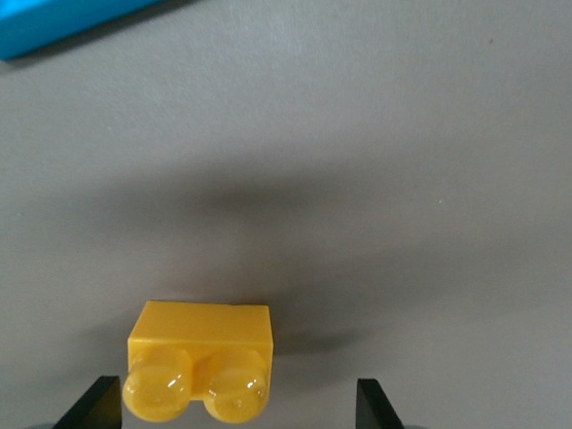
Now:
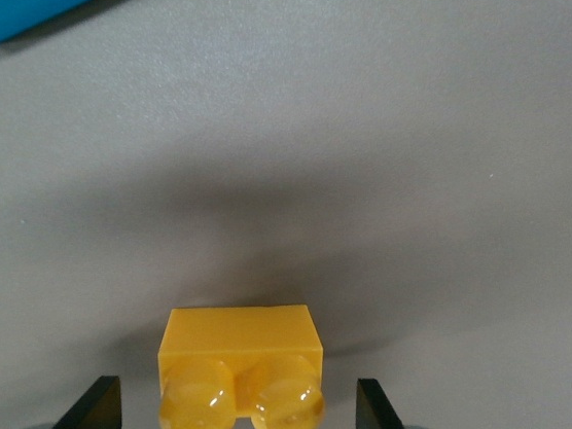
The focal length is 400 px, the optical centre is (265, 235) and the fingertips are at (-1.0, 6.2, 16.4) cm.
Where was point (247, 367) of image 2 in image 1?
[205, 356]
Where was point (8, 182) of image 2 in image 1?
[9, 179]
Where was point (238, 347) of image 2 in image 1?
[199, 338]
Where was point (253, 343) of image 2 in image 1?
[213, 335]
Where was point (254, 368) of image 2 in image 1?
[211, 358]
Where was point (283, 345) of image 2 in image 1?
[239, 339]
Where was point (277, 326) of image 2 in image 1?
[237, 323]
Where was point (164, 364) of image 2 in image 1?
[132, 349]
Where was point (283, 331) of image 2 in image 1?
[241, 327]
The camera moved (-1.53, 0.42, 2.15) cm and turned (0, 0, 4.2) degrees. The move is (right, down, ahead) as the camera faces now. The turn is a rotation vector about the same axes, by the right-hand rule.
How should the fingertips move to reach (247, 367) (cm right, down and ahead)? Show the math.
Match in image 1: (205, 356)
Lens distortion: small
Corrected for the turn = (205, 356) rotated by (0, 0, -4.2) degrees = (214, 360)
Disparity in x = 214 - 247 = -33 px
Pixels from centre = 214 - 265 = -51 px
Depth = (focal length × move right - pixels from centre × move ahead) / disparity = (400 × (-1.53) - (-51) × 2.15) / (-33) = (-612 - (-109.65)) / (-33) = -502.35 / (-33) = 15.2 cm
Right of the camera = (x - centre x) × depth / focal length = (247 - 265) × 15.2 / 400 = -0.7 cm
Down from the camera = (y - centre y) × depth / focal length = (367 - 235) × 15.2 / 400 = 5.0 cm
Offset = (right, down, depth) - fingertips = (-0.7, 5.0, 15.2) - (-1.0, 6.2, 16.4) = (0.3, -1.2, -1.2) cm
Is that point where the fingertips would close? maybe
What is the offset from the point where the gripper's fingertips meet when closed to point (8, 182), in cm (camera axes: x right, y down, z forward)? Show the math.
Match in image 1: (9, 179)
Lens distortion: small
Corrected for the turn = (9, 179) rotated by (0, 0, -4.2) degrees = (6, 198)
Disparity in y = 198 - 182 = 16 px
Pixels from centre = 198 - 235 = -37 px
Depth = (focal length × move down - pixels from centre × move ahead) / disparity = (400 × 0.42 - (-37) × 2.15) / 16 = (168 - (-79.55)) / 16 = 247.55 / 16 = 15.5 cm
Right of the camera = (x - centre x) × depth / focal length = (8 - 265) × 15.5 / 400 = -10.0 cm
Down from the camera = (y - centre y) × depth / focal length = (182 - 235) × 15.5 / 400 = -2.1 cm
Offset = (right, down, depth) - fingertips = (-10.0, -2.1, 15.5) - (-1.0, 6.2, 16.4) = (-9.0, -8.3, -0.9) cm
Is that point where the fingertips would close? no
